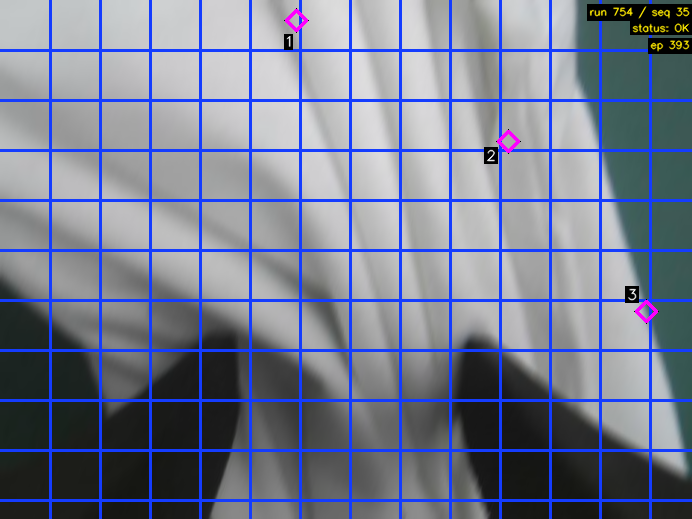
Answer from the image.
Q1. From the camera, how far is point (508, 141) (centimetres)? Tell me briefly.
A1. About 12.4 cm.

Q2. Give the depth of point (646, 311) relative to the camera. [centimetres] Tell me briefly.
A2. Close to 14.6 cm.

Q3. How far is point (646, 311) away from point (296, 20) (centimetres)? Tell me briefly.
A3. Roughly 11.8 cm in a straight line.

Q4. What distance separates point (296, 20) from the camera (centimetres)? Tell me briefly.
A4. Maybe 11.1 cm.

